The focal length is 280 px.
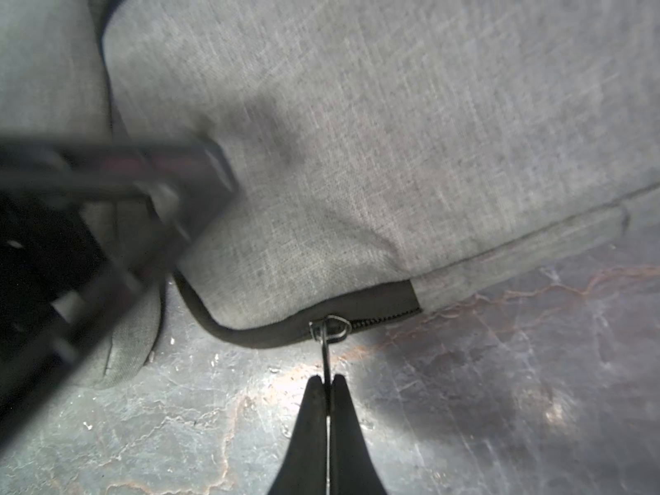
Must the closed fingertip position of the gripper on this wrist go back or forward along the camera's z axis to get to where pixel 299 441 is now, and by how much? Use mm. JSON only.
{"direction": "back", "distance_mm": 28}

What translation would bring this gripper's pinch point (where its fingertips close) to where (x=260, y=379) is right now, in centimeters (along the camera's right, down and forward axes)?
(-3.6, 1.3, 4.7)

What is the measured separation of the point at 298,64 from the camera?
95mm

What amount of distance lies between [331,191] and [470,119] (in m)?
0.05

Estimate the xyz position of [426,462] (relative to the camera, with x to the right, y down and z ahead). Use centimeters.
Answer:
(4.0, 8.2, 11.5)

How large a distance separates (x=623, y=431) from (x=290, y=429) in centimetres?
12.8

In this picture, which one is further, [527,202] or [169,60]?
[169,60]

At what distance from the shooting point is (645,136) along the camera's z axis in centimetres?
7.6

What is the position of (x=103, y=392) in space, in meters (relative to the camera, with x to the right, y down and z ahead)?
(-0.148, 0.089, 0.183)

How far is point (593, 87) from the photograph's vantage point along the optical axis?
0.08 m

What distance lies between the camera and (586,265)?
0.321 feet

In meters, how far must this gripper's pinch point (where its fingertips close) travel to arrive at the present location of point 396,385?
0.04

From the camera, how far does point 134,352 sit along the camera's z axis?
148 mm

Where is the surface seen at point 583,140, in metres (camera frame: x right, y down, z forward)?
(0.073, -0.029, 0.079)

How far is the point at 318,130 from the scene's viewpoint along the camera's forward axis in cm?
9.7

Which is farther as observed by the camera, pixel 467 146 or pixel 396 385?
pixel 396 385

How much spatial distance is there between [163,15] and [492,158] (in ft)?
0.46

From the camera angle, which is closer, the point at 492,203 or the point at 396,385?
the point at 492,203

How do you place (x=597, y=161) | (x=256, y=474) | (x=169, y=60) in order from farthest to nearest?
(x=256, y=474) > (x=169, y=60) > (x=597, y=161)

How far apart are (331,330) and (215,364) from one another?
7.9 centimetres

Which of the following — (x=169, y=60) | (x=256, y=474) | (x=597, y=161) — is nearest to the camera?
(x=597, y=161)

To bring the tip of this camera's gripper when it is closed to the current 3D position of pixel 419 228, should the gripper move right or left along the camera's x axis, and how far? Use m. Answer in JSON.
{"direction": "right", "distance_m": 0.031}

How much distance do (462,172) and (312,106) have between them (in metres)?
0.05

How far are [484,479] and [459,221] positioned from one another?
0.09 meters

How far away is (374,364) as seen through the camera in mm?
123

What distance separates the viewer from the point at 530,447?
0.10m

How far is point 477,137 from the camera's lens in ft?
0.28
